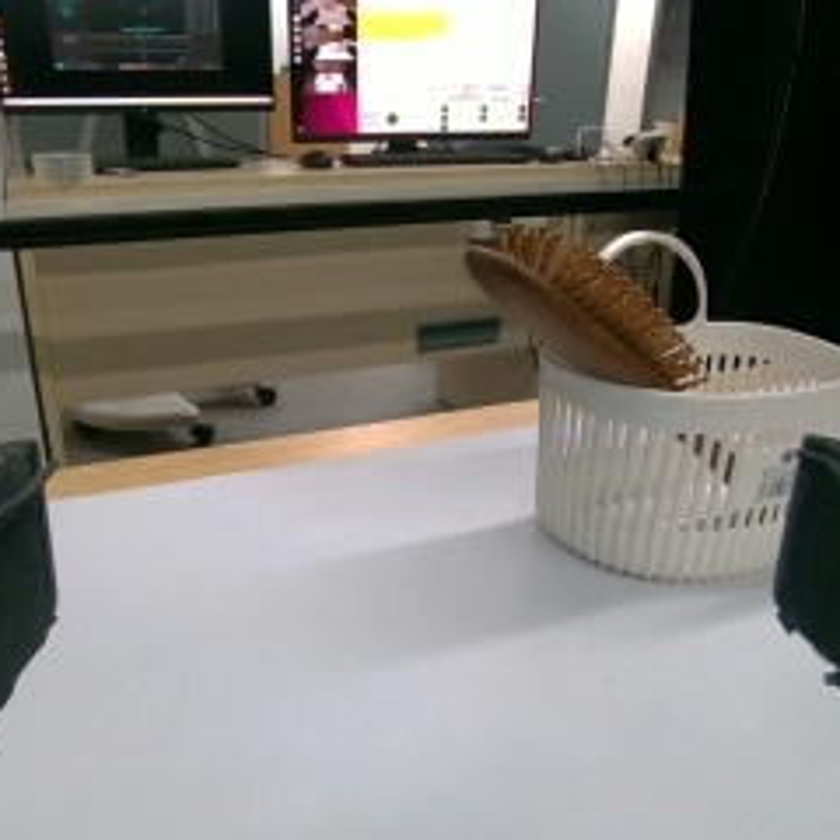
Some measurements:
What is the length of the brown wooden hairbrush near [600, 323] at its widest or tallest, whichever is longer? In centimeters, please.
about 11 cm

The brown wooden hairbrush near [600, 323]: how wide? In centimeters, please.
about 5 cm

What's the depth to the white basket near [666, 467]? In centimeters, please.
about 35 cm

